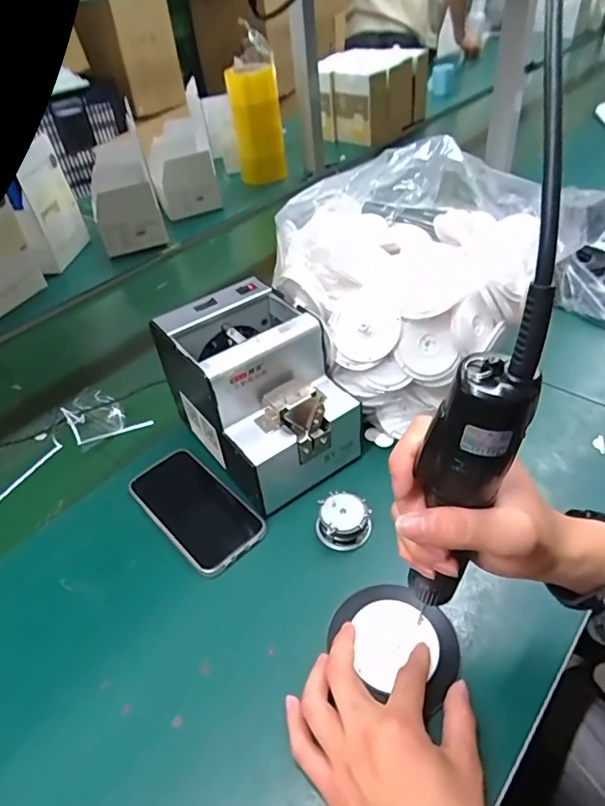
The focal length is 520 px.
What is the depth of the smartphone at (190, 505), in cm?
51.0
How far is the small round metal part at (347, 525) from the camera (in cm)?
47.4
